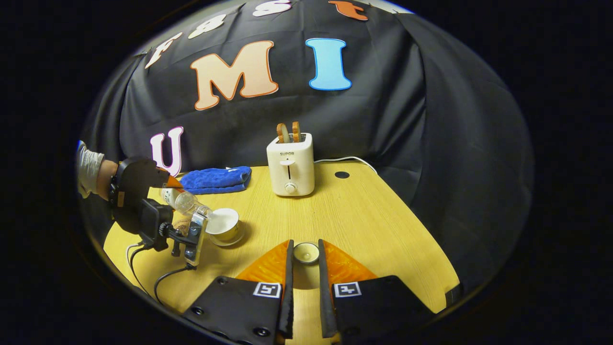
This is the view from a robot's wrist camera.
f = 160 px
I need to know: is the surface at x=400, y=232 over 50 centimeters from the camera? Reply YES or NO.

NO

nearer the camera? the surface at x=363, y=116 or the surface at x=295, y=142

The surface at x=295, y=142

Find the distance between the surface at x=317, y=207 and the camera.

Approximately 39.9 centimeters

What's the distance to the surface at x=338, y=206 from the camera position?

Approximately 39.4 centimeters

What depth does the camera see the surface at x=434, y=136 at?

Approximately 46.3 centimeters

